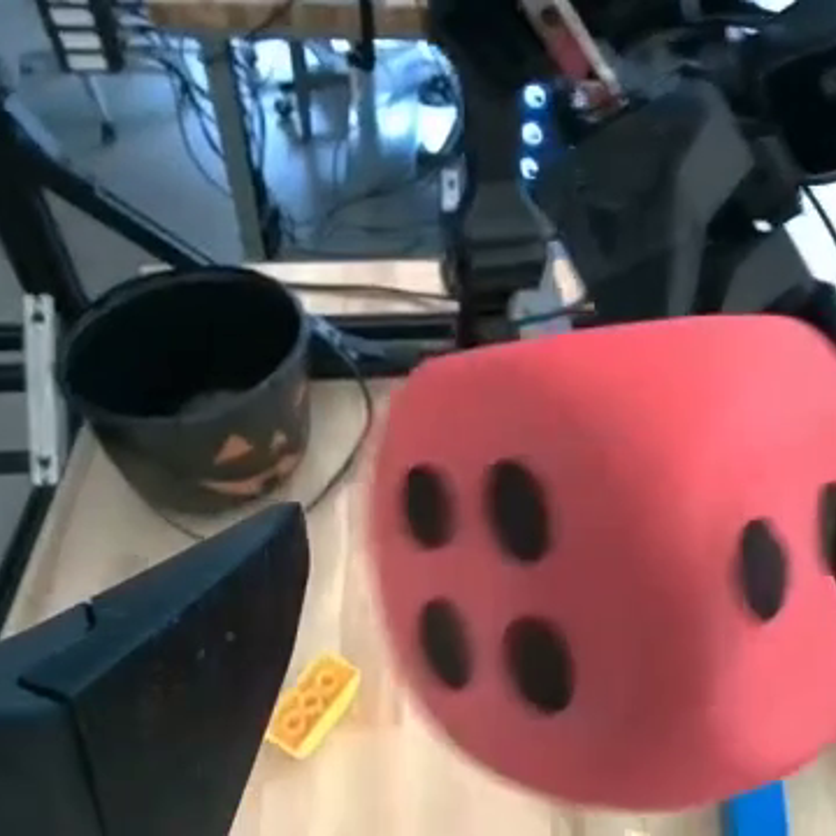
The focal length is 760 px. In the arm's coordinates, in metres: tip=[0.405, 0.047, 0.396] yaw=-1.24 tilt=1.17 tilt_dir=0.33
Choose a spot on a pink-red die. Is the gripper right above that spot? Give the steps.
Pink-red die: at (625, 579)
Spot straight below the gripper: (581, 608)
Error right in the picture ≈ 0.007 m
Error up in the picture ≈ 0.001 m
Picture right, in the arm's axes = (cos(yaw), sin(yaw)) = (cos(-1.24), sin(-1.24)) = (0.325, -0.946)
Picture up, in the arm's axes = (-sin(yaw), cos(yaw)) = (0.946, 0.325)
Move = error right * picture right + error up * picture up = 0.007 * (0.325, -0.946) + 0.001 * (0.946, 0.325) = (0.003, -0.006) m
New position = tip + move = (0.405, 0.047) + (0.003, -0.006) = (0.408, 0.041) m
Length of the move = sqrt(0.003^2 + (-0.006)^2) = 0.007 m
Lined up (within 0.02 m)? 0.007 < 0.02, so yes
